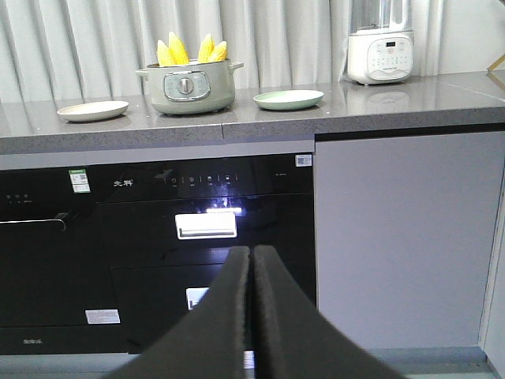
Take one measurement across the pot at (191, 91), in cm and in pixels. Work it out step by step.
Physical size ~ 12.5 cm
Opposite edges: (189, 64), (194, 113)
Size in pixels = sqrt((194 - 189)**2 + (113 - 64)**2) = 49 px
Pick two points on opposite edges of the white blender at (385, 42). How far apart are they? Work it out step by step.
Physical size ~ 20.4 cm
Opposite edges: (349, 42), (413, 42)
Size in pixels = 413 - 349 = 64 px
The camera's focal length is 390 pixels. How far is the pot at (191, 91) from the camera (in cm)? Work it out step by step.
Distance from the camera = focal length * physical size / size in pixels = 390 * 12.5 / 49 = 99.5 cm
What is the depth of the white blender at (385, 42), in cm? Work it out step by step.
Distance from the camera = focal length * physical size / size in pixels = 390 * 20.4 / 64 = 124.3 cm
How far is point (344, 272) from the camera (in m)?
1.099
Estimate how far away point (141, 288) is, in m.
1.214
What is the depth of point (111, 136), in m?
0.975
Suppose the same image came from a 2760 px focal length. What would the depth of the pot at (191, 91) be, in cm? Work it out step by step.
Distance from the camera = focal length * physical size / size in pixels = 2760 * 12.5 / 49 = 704.1 cm
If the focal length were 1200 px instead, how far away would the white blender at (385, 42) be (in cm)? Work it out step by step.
Distance from the camera = focal length * physical size / size in pixels = 1200 * 20.4 / 64 = 382.5 cm
